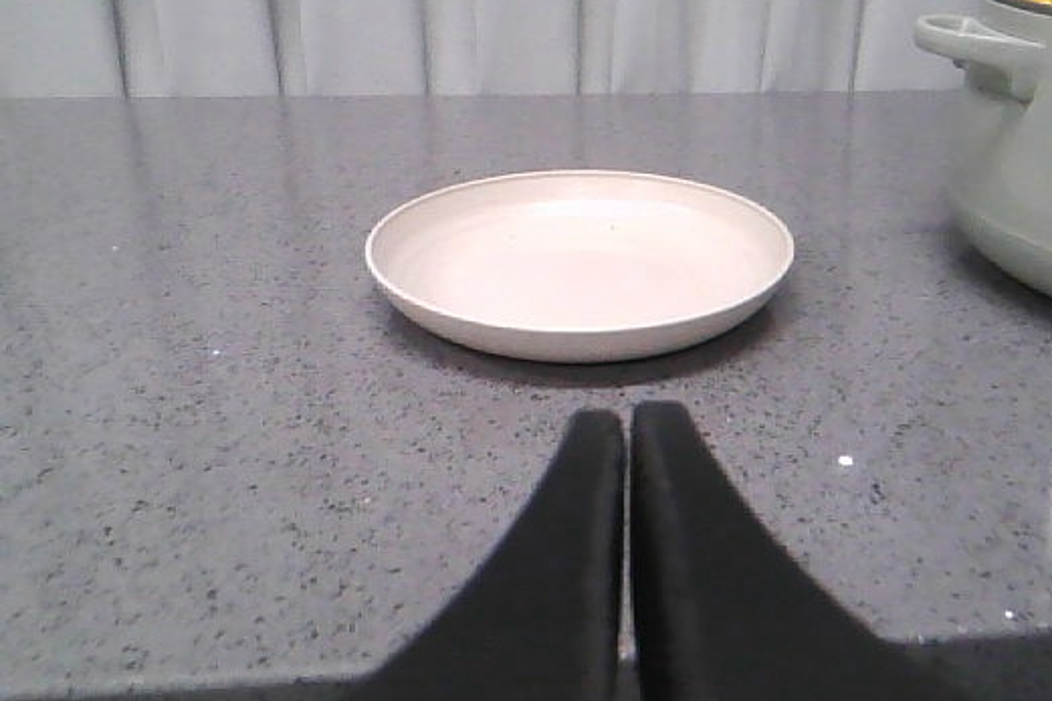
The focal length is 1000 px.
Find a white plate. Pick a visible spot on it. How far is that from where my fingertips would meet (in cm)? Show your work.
Where the fingertips would meet: at (626, 472), depth ≈ 12.0 cm
White plate: at (554, 265), depth ≈ 48.5 cm
Forward = object depth - fingertip depth = 48.5 - 12.0 = 36.5 cm
Right of the fingertips ≈ -3.4 cm
Down from the fingertips ≈ -0.9 cm
Total distance = sqrt(forward^2 + right^2 + down^2) = sqrt(36.5^2 + (-3.4)^2 + (-0.9)^2) = 36.7 cm
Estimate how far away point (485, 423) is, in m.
0.365
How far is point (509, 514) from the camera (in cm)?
31.6
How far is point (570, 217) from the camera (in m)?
0.539
